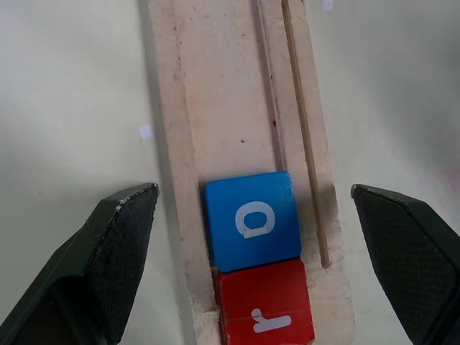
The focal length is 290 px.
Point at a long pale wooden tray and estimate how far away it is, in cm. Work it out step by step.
Location: (240, 93)
Endpoints: (173, 183), (328, 160)
Size in the image = √((328 - 173)² + (183 - 160)²) = 157 px
True size ≈ 5.9 cm
Depth = focal length · true size / size in the image = 290 · 5.9 / 157 = 10.9 cm
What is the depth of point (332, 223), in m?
0.107
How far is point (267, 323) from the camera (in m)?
0.092
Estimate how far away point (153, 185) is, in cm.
10.0
